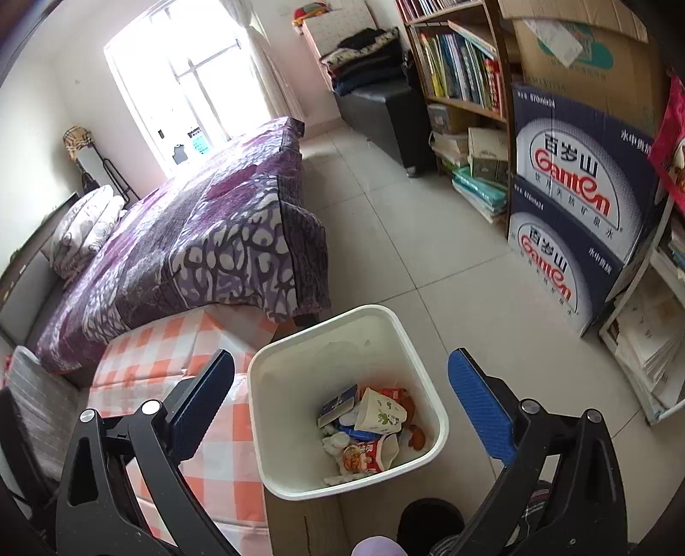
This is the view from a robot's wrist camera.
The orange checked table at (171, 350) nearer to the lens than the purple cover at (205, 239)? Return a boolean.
true
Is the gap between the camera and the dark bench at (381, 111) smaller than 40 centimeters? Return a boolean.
false
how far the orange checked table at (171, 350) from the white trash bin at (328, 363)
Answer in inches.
12.6 inches
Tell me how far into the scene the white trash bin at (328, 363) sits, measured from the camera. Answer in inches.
16.5 inches
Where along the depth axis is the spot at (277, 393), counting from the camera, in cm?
38.3 centimeters
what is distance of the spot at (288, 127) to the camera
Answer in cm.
117.1 centimeters
